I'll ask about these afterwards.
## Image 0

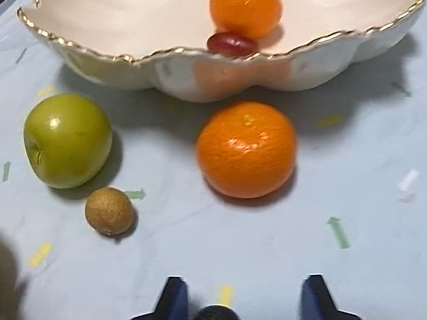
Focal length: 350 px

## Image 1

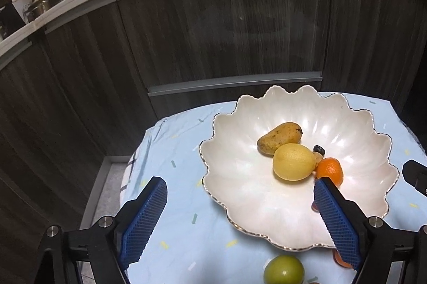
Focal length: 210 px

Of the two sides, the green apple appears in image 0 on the left.
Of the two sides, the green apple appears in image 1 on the right.
